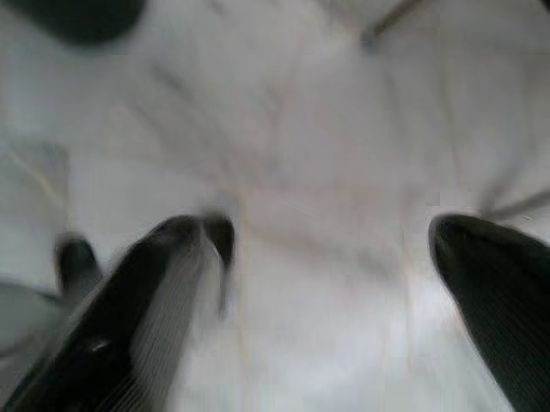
I want the one farther from the camera, the point at 88,78 or the point at 402,266. the point at 88,78
Verify: the point at 459,289 has smaller depth from the camera than the point at 453,162. yes
How far does the camera sit from the point at 57,183 in centimeters? 69.6 cm
So how far away from us is the point at 268,86 in this picture in centimeters? 67.2 cm
So is the point at 381,208 further from the camera than 100 cm, would you say? no
